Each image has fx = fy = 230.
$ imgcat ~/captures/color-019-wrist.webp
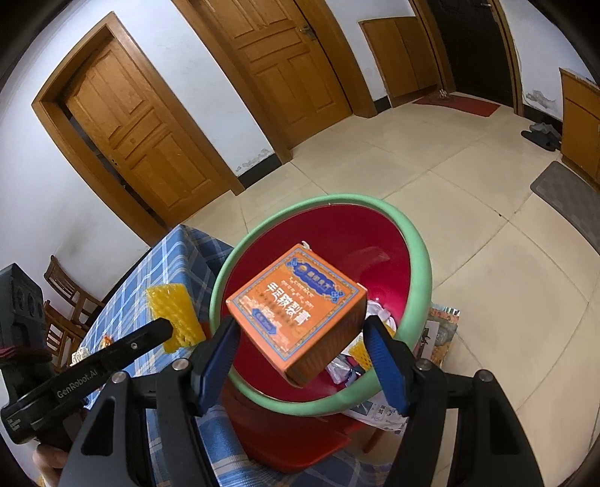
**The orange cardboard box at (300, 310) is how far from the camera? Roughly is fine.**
4 inches

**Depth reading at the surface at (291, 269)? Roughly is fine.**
4 inches

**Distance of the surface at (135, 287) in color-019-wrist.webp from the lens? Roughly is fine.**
15 inches

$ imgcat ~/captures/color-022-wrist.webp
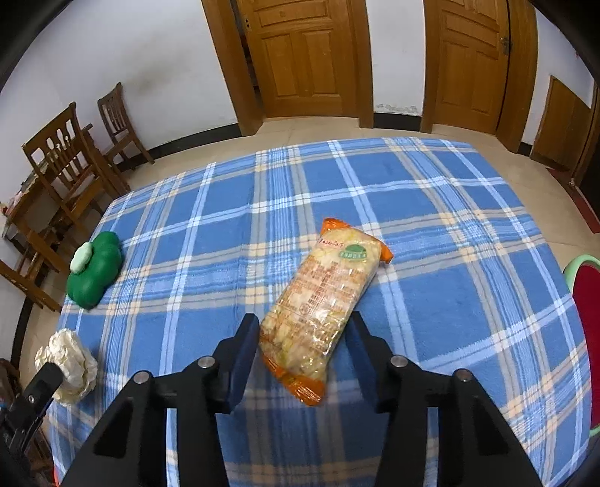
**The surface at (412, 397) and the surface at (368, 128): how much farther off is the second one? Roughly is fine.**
52 inches

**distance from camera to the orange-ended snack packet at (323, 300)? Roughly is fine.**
5 inches

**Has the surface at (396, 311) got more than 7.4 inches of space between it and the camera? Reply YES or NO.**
NO

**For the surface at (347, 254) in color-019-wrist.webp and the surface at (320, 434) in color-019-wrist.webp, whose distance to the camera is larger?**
the surface at (347, 254) in color-019-wrist.webp

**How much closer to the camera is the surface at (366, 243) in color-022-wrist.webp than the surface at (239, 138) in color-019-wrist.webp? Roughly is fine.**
53 inches

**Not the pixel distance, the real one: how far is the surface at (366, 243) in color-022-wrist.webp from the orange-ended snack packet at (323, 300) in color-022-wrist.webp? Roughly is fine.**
2 inches

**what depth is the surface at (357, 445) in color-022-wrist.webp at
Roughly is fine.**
3 inches

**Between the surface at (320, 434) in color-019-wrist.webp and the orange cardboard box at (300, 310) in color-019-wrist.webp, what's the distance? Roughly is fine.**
11 inches

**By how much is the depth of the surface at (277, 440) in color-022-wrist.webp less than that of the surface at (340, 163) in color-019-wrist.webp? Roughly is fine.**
50 inches

